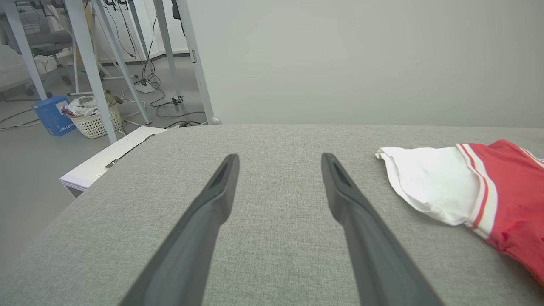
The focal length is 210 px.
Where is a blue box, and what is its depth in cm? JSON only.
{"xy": [52, 115], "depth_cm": 113.0}
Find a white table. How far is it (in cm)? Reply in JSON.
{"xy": [102, 163], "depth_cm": 64.0}
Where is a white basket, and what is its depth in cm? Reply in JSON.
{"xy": [96, 121], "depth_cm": 108.8}
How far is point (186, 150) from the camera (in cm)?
33.6
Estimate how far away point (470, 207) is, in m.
0.199
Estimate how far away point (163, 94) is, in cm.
166.0
